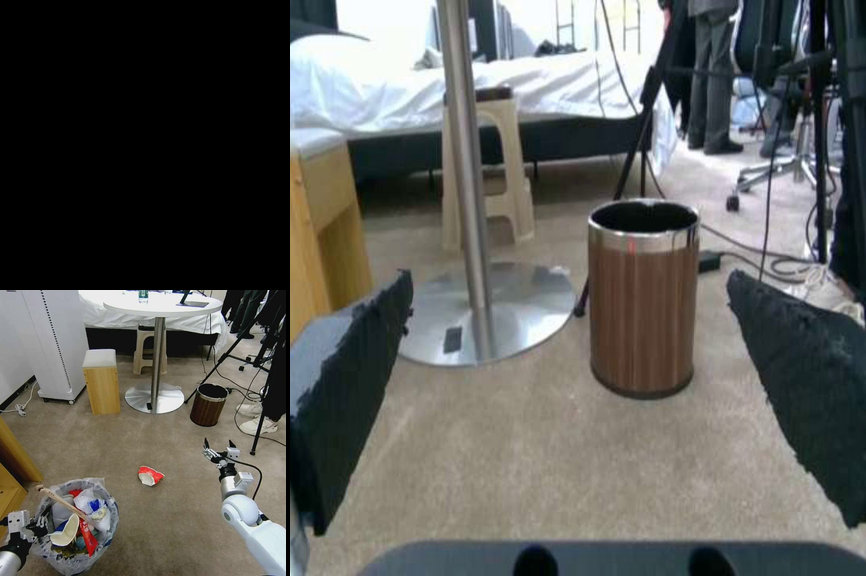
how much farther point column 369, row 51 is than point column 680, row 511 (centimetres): 136
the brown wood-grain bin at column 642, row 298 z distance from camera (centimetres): 71
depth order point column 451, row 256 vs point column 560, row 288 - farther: point column 451, row 256
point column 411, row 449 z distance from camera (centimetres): 68
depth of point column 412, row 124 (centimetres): 191
